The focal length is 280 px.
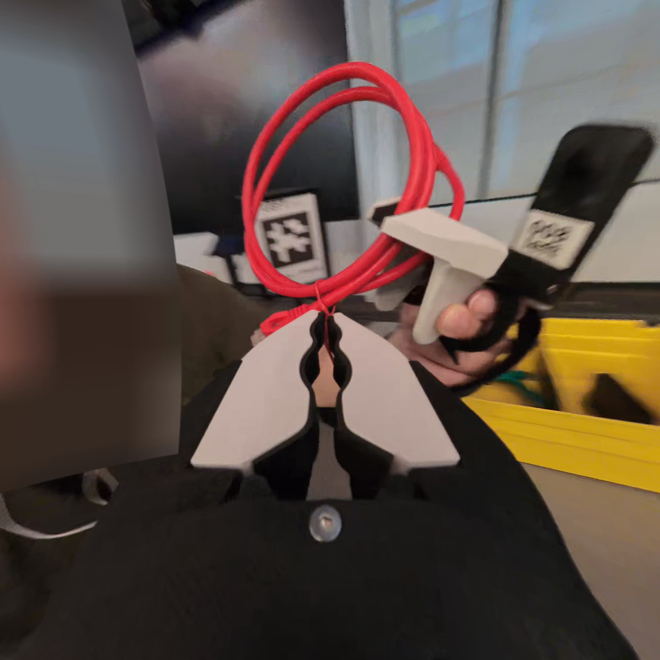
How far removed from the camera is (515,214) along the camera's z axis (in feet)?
7.521

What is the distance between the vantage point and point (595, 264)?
2221mm

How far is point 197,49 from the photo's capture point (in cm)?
127.7

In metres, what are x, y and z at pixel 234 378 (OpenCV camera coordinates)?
(-0.030, 0.016, 0.088)

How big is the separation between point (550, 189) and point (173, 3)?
1823 mm

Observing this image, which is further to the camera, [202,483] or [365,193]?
[365,193]

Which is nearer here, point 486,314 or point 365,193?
point 486,314

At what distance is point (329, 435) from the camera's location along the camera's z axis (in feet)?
1.404

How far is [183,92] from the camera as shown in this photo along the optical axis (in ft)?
4.594

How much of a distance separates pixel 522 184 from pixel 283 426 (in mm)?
2923

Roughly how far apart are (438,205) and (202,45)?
6.599 feet

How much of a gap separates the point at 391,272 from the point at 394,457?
0.295 ft

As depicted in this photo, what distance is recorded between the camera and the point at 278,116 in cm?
17.2

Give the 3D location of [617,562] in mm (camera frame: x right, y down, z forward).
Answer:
(261, 211, 252)

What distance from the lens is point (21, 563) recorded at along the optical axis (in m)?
0.233

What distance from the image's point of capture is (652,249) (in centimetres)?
204.4

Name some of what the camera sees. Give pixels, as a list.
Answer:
- thin red twist tie [323, 308]
- red ethernet cord [342, 178]

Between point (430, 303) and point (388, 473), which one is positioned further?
point (430, 303)
